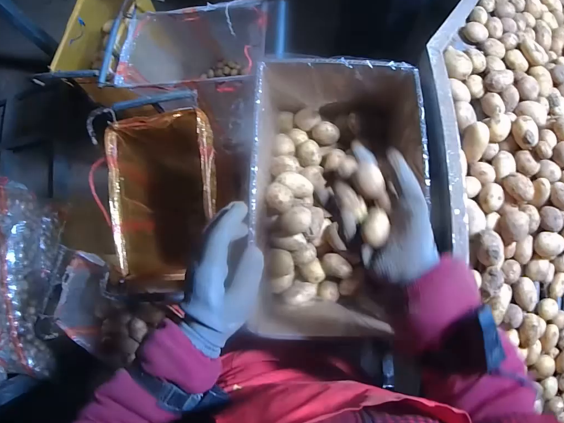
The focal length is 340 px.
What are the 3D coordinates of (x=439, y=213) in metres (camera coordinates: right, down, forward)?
(0.213, 0.005, 0.428)

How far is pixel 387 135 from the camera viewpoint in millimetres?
615

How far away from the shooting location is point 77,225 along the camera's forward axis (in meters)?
1.183

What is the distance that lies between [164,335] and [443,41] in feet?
1.842

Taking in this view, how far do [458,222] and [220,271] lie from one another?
0.308 m

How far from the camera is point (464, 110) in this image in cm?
44.0

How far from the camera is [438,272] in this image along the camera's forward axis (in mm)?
307

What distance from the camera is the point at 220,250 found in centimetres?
35.0

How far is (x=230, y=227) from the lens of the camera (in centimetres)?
35.6

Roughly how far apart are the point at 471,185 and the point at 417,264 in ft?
0.609

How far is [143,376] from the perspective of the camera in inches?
12.42

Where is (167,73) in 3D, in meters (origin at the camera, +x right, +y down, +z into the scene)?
(-0.309, -0.372, 0.832)

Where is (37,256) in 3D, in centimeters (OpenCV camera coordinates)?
(-78.1, 15.9, 87.9)

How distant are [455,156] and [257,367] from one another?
1.384ft

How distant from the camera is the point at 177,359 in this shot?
1.034 ft

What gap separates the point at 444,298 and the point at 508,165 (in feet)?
0.931

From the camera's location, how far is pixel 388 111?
56.2 cm
